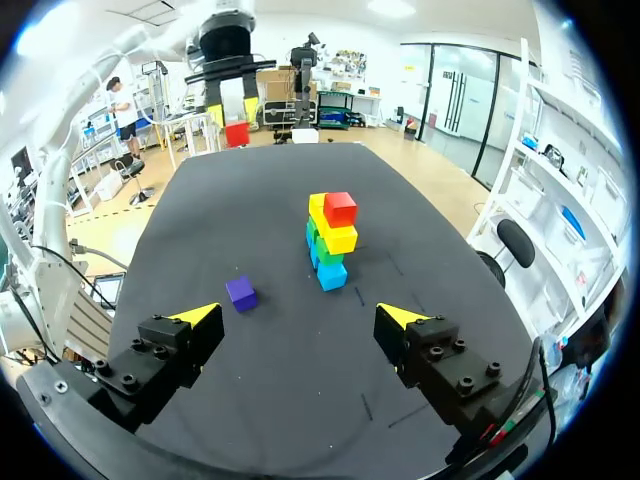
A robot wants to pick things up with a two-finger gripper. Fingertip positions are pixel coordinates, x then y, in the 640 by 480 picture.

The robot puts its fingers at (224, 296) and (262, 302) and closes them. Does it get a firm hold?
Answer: Yes

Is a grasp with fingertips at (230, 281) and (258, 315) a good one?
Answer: Yes

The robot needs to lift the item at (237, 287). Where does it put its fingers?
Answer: [[225, 304], [261, 290]]

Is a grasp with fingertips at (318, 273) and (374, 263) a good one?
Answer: No

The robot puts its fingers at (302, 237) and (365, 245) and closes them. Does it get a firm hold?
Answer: No

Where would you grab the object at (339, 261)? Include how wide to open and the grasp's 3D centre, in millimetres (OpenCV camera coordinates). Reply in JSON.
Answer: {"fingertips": [[306, 218], [358, 210]], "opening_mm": 72, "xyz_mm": [34, -23, 264]}

